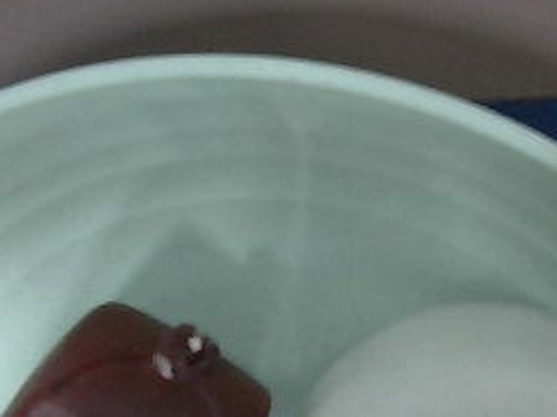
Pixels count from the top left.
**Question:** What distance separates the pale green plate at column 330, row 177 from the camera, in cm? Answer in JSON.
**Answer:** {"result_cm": 16.0}

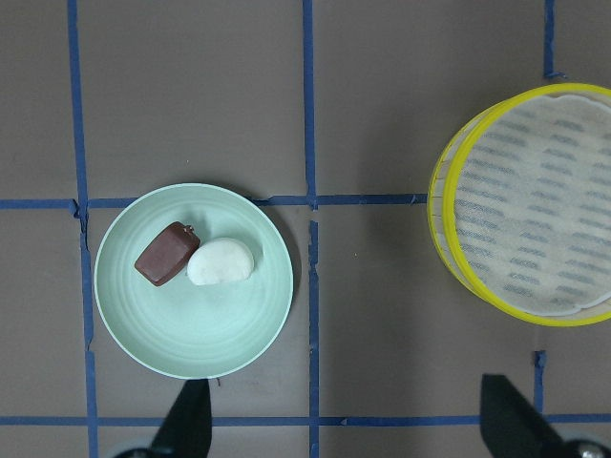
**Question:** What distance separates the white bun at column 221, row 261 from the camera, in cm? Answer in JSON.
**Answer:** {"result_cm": 43.2}

